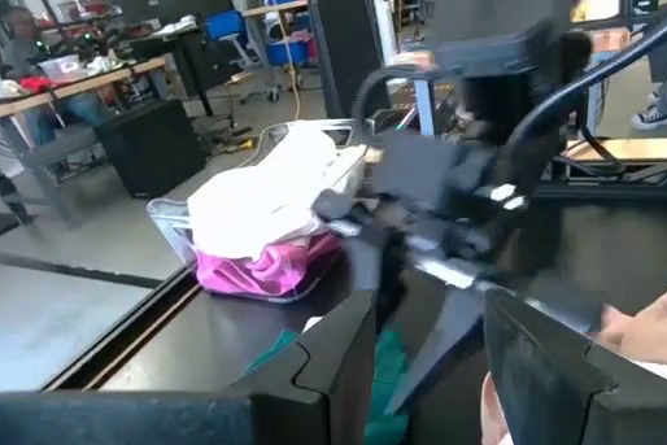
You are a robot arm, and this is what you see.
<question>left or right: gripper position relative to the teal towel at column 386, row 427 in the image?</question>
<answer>right</answer>
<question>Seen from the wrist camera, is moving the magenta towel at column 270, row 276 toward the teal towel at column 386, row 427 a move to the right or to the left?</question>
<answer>right</answer>
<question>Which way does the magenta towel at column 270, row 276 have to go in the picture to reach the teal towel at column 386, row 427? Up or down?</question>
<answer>down</answer>
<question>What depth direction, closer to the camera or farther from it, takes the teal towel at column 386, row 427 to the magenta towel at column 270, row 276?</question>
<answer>farther</answer>
